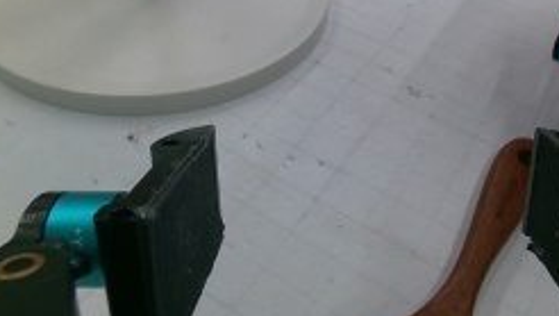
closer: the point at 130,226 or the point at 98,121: point at 130,226
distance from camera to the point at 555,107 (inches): 10.2
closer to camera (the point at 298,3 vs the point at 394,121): point at 394,121
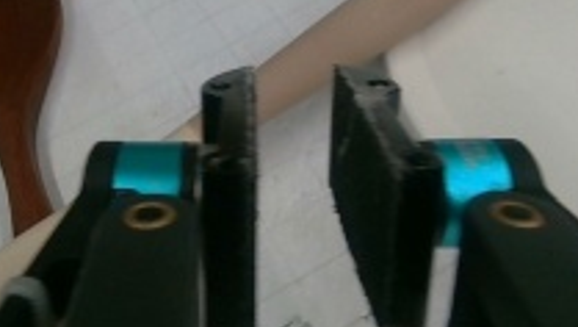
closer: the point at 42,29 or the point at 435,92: point at 435,92
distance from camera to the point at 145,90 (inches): 9.4
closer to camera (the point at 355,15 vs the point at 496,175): point at 496,175
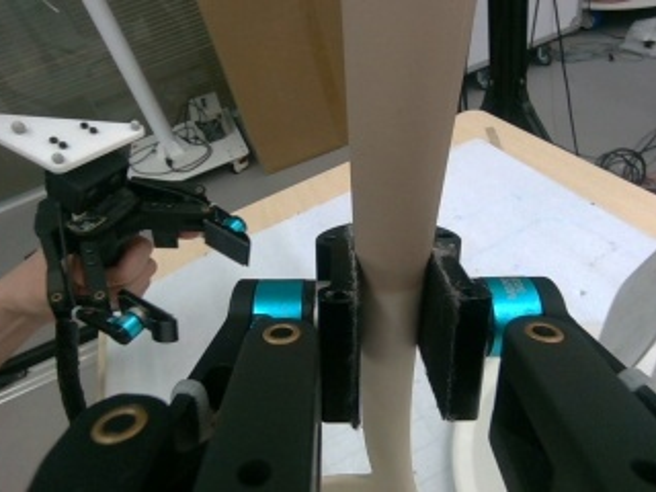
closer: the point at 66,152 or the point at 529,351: point at 529,351
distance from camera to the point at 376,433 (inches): 5.1
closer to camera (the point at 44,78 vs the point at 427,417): point at 427,417
